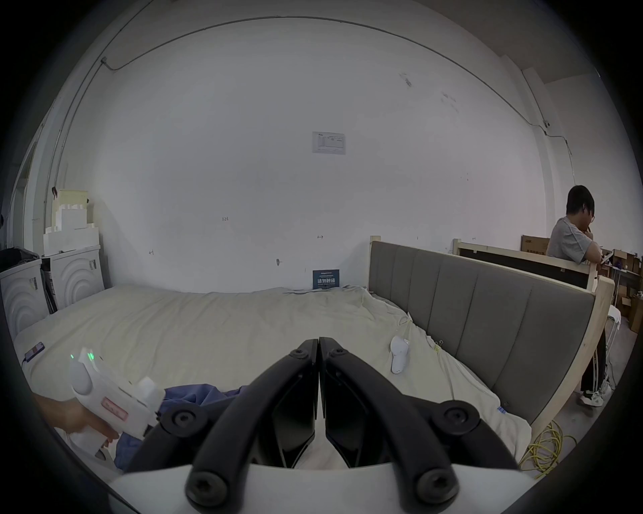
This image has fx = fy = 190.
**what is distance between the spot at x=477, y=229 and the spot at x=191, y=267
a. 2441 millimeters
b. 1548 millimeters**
a

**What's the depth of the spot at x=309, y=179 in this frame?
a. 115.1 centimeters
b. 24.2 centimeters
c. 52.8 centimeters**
a

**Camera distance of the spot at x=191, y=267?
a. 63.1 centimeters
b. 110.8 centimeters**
b

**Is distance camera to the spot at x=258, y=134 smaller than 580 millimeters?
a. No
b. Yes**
a

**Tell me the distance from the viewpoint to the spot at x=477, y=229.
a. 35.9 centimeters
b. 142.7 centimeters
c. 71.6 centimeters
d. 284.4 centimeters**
b

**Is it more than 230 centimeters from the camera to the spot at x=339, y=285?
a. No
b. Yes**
a

